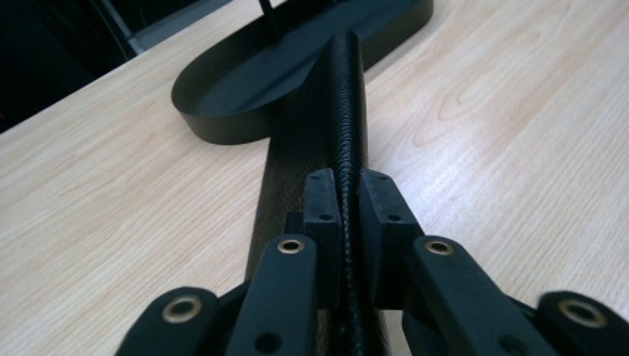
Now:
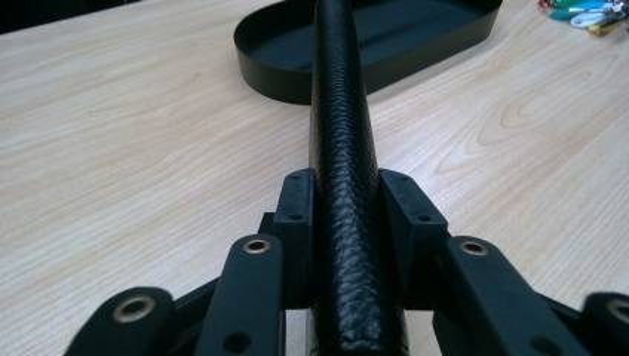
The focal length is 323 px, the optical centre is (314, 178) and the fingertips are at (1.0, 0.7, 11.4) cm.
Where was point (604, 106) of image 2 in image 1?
[552, 69]
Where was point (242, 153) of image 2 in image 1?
[186, 208]
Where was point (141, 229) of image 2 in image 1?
[95, 306]
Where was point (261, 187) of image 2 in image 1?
[201, 240]
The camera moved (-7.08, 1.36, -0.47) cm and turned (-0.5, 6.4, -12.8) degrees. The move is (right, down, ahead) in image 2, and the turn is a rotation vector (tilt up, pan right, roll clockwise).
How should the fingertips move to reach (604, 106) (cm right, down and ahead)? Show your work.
In image 1: (552, 69)
Lens distortion: small
Without the rotation = (552, 69) rotated by (0.5, -6.4, 12.8) degrees = (518, 122)
Parallax in x = 518 - 604 = -86 px
Pixels from centre = 518 - 314 = 204 px
Depth = (focal length · move right - pixels from centre · move ahead) / parallax = (323 · (-7.08) - 204 · (-0.47)) / (-86) = (-2286.84 - (-95.88)) / (-86) = -2190.96 / (-86) = 25.5 cm
Right of the camera ≈ 23.1 cm
Down from the camera ≈ -5.8 cm
Offset = (right, down, depth) - fingertips = (23.1, -5.8, 25.5) - (1.0, 0.7, 11.4) = (22.1, -6.5, 14.1) cm
Would the fingertips close on that exact spot? no
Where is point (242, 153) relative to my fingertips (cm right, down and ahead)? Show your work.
In image 1: (186, 208)
Lens distortion: small
Without the rotation = (186, 208) rotated by (0.5, -6.4, 12.8) degrees = (139, 172)
Parallax in x = 139 - 242 = -103 px
Pixels from centre = 139 - 314 = -175 px
Depth = (focal length · move right - pixels from centre · move ahead) / parallax = (323 · (-7.08) - (-175) · (-0.47)) / (-103) = (-2286.84 - 82.25) / (-103) = -2369.09 / (-103) = 23.0 cm
Right of the camera = (x - centre x) · depth / focal length = (242 - 314) · 23.0 / 323 = -5.1 cm
Down from the camera = (y - centre y) · depth / focal length = (153 - 178) · 23.0 / 323 = -1.8 cm
Offset = (right, down, depth) - fingertips = (-5.1, -1.8, 23.0) - (1.0, 0.7, 11.4) = (-6.1, -2.5, 11.6) cm
Would the fingertips close on that exact spot? no
